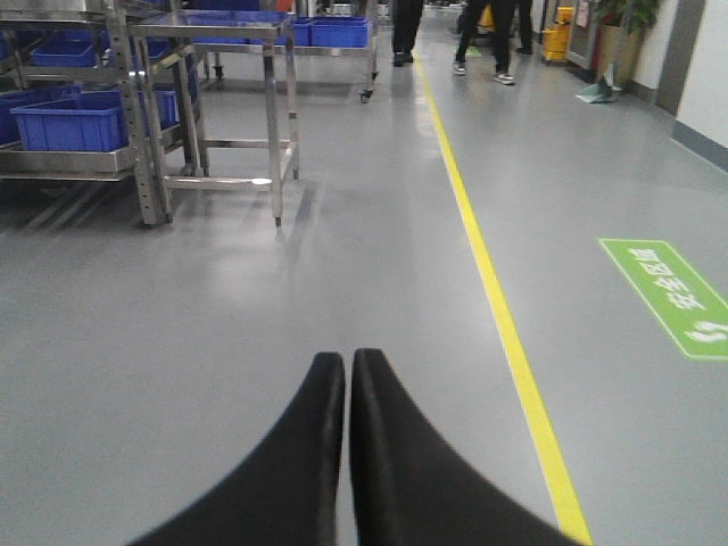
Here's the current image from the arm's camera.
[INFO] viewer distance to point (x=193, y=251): 212 centimetres
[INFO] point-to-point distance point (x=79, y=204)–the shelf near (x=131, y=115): 65 centimetres
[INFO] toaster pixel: not in frame
